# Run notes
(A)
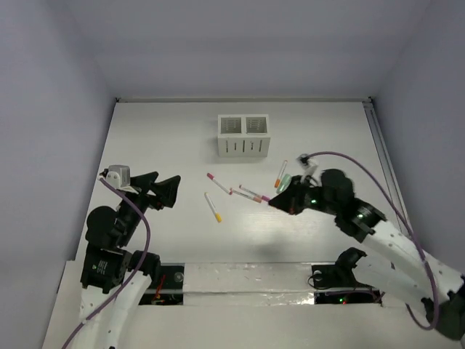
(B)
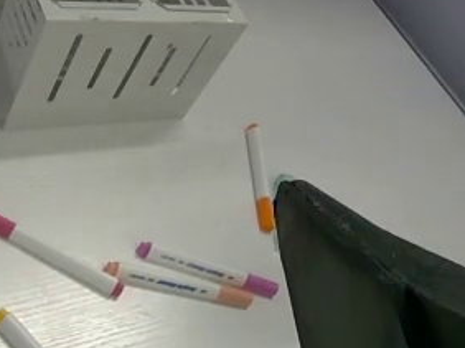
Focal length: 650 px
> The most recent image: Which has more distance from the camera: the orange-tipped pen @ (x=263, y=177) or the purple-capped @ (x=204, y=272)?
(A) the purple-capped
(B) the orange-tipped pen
(B)
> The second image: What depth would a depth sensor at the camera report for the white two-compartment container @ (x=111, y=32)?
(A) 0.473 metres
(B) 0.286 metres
(A)
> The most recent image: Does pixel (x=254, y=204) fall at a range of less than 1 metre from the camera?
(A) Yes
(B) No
(A)
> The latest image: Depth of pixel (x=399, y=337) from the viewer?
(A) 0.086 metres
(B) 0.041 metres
(A)
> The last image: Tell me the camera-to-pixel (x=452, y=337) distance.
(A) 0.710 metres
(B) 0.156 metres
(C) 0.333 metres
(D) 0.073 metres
(D)
